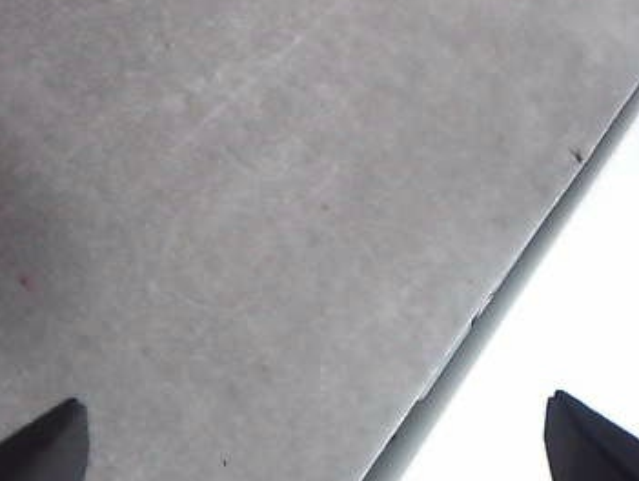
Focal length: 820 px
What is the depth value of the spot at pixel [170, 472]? Its depth is about 0.299 m.
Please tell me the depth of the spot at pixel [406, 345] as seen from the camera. Its depth is about 0.356 m.
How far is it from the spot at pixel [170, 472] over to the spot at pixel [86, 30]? I get 0.169 m.
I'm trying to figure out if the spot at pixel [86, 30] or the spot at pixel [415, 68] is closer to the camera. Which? Going with the spot at pixel [86, 30].
